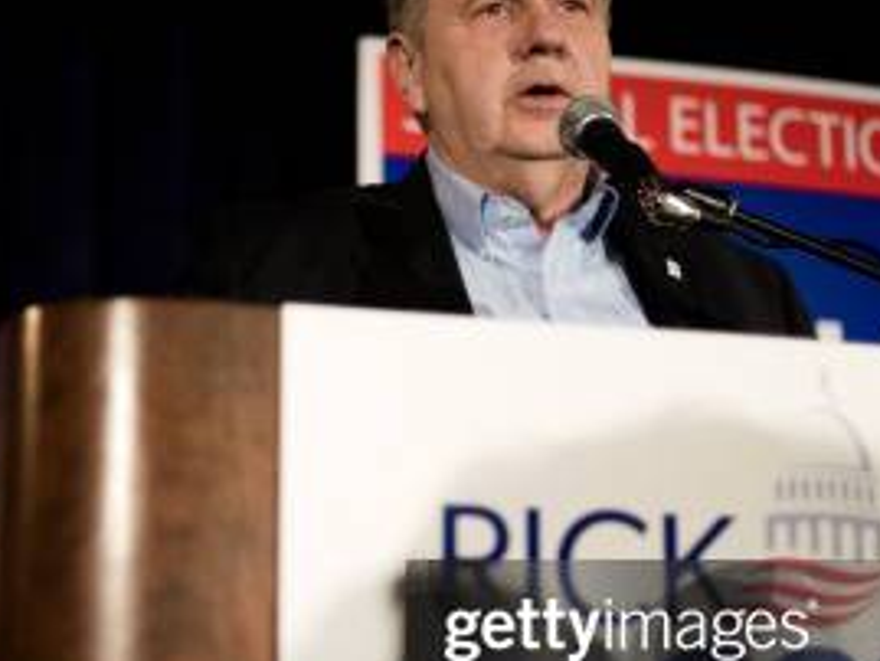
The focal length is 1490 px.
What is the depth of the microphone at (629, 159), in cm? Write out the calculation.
Opposite edges: (572, 101), (728, 222)
Actual size across the line of sight ≈ 16.4 cm
Size in pixels = √((728 - 572)² + (222 - 101)²) = 197 px
Distance = focal length × actual size / size in pixels = 1490 × 16.4 / 197 = 124.0 cm
